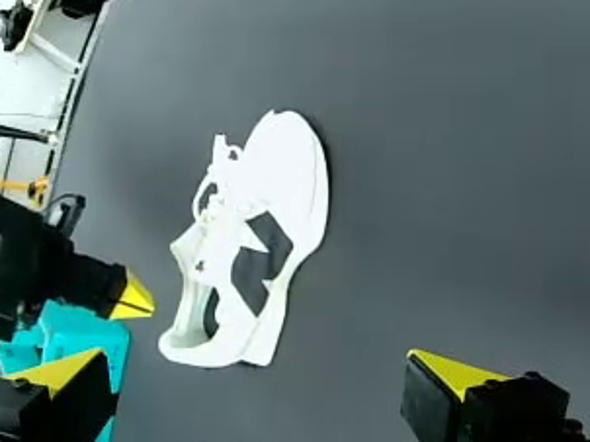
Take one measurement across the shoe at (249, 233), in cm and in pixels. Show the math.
Real span ~ 29.9 cm
Opposite edges: (194, 366), (300, 113)
Span in the image = sqrt((300 - 194)**2 + (366 - 113)**2) = 274 px
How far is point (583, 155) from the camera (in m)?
0.259
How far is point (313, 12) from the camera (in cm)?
49.0
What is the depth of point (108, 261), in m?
0.756
